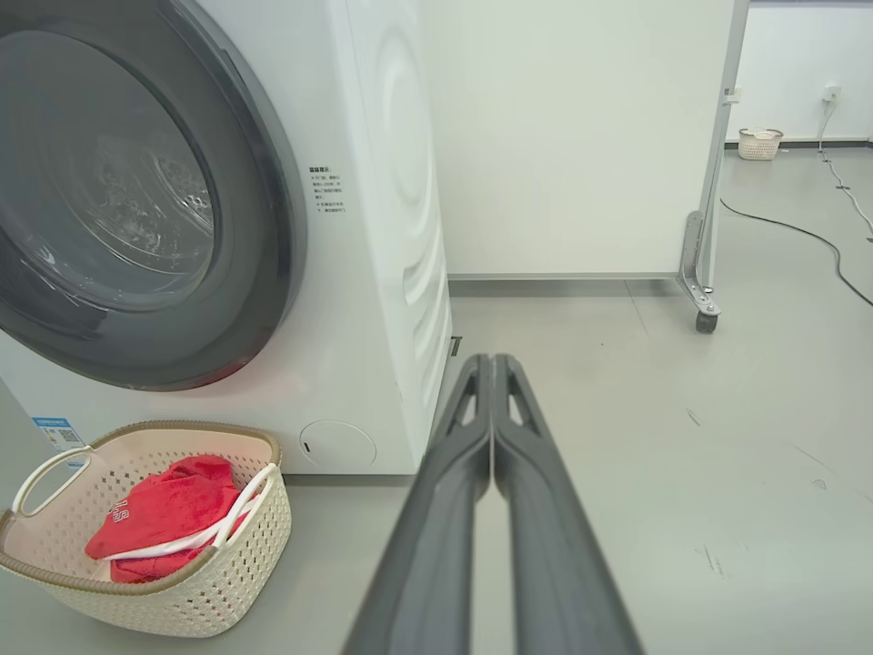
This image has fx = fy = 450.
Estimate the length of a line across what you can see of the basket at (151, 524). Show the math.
Real size ≈ 31.1 cm
Edge pixels: (8, 510), (286, 539)
Apparent size = √((286 - 8)² + (539 - 510)²) = 280 px
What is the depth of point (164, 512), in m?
0.513
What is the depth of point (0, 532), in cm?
46.8
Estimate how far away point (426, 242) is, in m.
0.771
